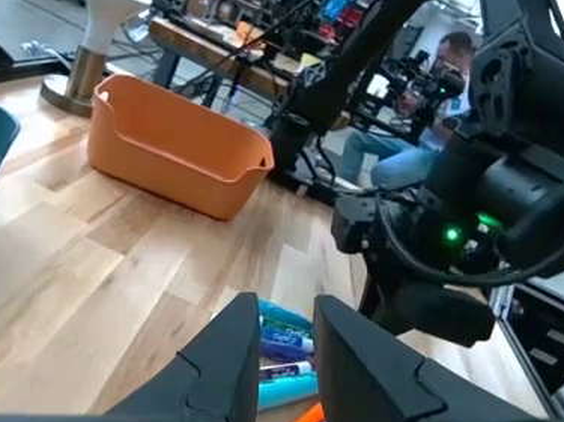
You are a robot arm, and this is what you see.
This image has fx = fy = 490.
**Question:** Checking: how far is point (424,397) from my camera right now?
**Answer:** 64 mm

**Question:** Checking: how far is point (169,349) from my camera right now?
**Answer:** 335 mm

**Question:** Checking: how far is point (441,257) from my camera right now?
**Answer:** 400 mm

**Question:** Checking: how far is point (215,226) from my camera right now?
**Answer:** 536 mm

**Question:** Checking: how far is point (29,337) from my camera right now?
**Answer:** 285 mm

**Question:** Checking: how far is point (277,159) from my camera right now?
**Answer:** 760 mm

